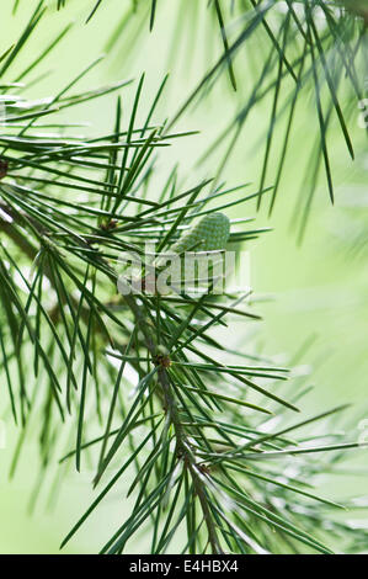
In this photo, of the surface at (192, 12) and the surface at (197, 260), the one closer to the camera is the surface at (197, 260).
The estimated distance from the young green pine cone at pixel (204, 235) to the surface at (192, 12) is 4.5 in.
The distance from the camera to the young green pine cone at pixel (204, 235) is 14.3 in.
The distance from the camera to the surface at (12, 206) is 15.0 in.
